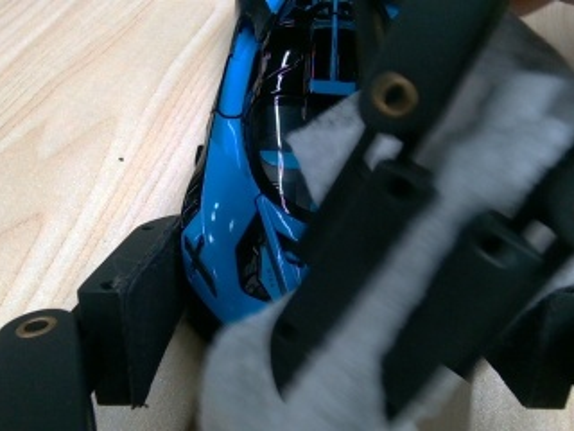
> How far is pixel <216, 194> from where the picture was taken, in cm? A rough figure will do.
around 8 cm
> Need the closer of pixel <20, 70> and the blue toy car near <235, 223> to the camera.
the blue toy car near <235, 223>
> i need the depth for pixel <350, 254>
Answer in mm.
around 49 mm
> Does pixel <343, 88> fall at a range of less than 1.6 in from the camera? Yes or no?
no
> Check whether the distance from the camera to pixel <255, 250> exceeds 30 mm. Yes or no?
yes
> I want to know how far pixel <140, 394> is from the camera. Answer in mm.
around 66 mm
